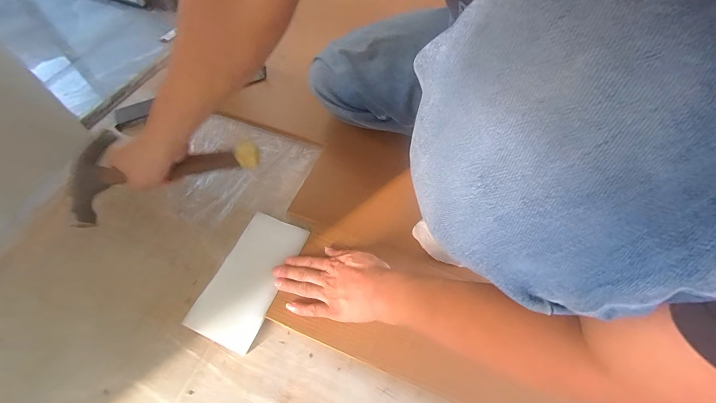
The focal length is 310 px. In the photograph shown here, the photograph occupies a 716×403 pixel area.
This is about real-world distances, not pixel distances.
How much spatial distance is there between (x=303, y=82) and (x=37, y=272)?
1.000 metres

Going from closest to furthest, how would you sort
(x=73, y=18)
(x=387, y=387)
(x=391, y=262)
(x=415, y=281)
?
(x=415, y=281), (x=387, y=387), (x=391, y=262), (x=73, y=18)

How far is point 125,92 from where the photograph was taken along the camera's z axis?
2.431ft

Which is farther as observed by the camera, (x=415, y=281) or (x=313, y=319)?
(x=313, y=319)

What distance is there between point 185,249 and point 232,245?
0.265 feet

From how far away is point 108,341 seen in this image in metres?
0.442

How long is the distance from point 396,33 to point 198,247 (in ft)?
1.555

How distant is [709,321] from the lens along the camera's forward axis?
0.113 m

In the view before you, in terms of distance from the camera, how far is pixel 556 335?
0.205 metres

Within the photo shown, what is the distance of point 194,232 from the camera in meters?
0.534

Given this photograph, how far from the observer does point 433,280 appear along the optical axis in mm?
340

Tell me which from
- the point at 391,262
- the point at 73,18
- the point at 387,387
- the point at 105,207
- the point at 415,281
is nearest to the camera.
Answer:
the point at 415,281

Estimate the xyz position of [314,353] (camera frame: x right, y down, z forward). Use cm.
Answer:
(-6.0, 21.3, 43.5)

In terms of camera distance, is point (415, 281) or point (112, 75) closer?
point (415, 281)

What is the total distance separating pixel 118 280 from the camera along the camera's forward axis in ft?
1.632

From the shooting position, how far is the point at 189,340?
449mm

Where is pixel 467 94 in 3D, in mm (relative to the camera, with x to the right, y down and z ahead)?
(38, -37, 109)

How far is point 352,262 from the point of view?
442 mm

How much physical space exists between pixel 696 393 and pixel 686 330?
0.110 ft

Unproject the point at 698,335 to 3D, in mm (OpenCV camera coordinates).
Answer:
(130, 51, 118)

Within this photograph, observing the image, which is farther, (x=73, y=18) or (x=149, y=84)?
(x=73, y=18)

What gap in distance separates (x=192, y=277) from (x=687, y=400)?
54.3 cm

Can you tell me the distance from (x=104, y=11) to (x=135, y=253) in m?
0.846
